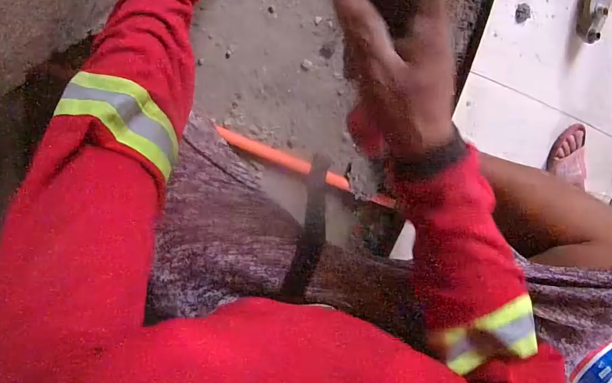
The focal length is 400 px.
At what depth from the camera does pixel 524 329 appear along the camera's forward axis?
27.8 cm

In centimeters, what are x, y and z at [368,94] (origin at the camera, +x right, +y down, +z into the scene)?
(4.1, -6.2, 24.8)

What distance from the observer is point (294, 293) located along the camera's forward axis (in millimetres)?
408

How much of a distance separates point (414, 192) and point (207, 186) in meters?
0.211

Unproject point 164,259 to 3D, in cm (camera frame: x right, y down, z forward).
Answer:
(-15.0, 7.6, 40.3)

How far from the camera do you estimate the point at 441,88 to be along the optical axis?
24.3 centimetres

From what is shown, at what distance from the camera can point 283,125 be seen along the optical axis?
655mm

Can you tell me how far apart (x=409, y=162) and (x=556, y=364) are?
0.217 metres

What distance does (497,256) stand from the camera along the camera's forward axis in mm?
289

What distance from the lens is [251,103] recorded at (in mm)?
630

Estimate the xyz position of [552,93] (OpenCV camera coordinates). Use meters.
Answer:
(0.485, -0.176, 0.651)

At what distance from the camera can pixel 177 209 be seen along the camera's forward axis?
1.262ft

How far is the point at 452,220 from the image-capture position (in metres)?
0.280

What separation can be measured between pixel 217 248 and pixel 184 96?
0.155m

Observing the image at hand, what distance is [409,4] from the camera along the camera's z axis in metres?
0.211
